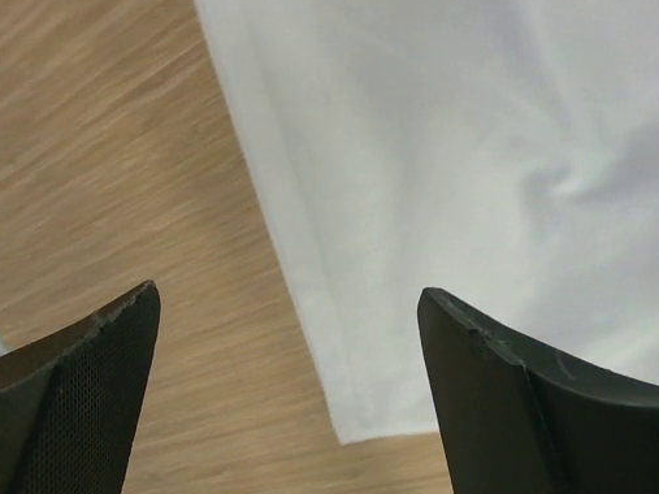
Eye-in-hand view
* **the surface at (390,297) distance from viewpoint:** 10.9 in
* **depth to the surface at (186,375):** 13.2 in
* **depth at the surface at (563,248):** 9.7 in
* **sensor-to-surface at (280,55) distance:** 9.7 in
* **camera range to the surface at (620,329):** 10.0 in
